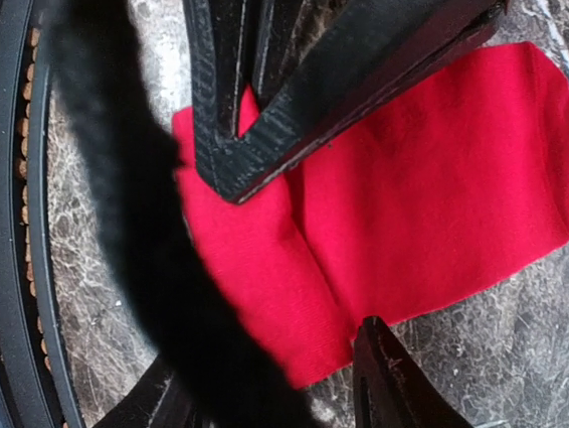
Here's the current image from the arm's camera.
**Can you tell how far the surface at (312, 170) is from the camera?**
104 mm

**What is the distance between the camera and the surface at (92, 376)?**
109 mm

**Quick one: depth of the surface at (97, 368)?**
109 mm

